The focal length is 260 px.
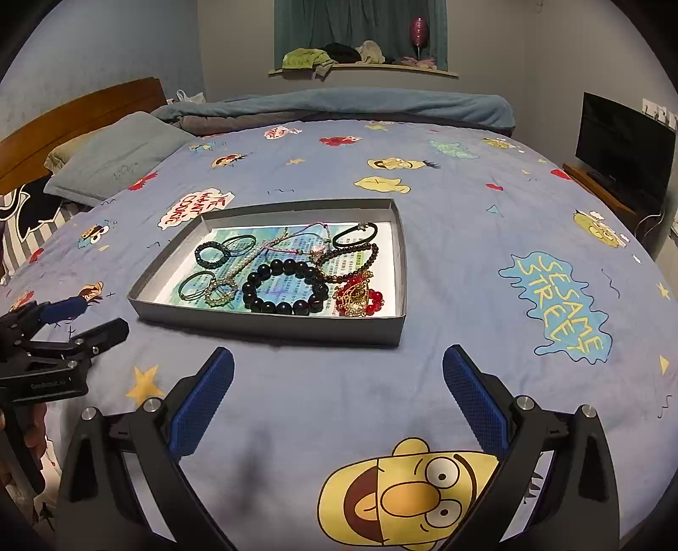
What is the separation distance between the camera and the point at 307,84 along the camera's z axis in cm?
178.0

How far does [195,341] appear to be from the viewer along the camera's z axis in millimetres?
215

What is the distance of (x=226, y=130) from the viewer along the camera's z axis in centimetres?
101.3

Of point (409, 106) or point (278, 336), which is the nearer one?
point (278, 336)

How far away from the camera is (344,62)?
5.425 ft

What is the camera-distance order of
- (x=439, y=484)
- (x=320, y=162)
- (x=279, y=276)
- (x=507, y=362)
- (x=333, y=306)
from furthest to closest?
(x=320, y=162) → (x=279, y=276) → (x=333, y=306) → (x=507, y=362) → (x=439, y=484)

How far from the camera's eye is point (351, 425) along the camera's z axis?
15.4 centimetres

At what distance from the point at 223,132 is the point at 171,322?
1136mm

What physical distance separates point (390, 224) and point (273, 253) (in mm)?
152

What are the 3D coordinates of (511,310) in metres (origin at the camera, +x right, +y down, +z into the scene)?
(0.171, 0.032, 0.211)

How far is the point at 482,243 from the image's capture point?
28.8 centimetres

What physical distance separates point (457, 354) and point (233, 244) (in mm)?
316

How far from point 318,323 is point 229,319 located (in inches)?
3.05

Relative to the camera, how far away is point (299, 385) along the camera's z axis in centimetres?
17.8

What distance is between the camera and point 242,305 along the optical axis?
248 millimetres

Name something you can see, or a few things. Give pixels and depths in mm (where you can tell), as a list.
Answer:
- shallow grey tray [271, 319]: 193 mm
- folded blanket [348, 106]: 968 mm
- bedsheet [487, 237]: 298 mm
- black TV [623, 148]
- grey pillow [118, 161]
- big black bead bracelet [284, 288]

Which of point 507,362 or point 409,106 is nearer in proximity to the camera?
point 507,362

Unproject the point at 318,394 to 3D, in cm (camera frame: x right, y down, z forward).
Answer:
(-1.2, 8.3, 17.2)
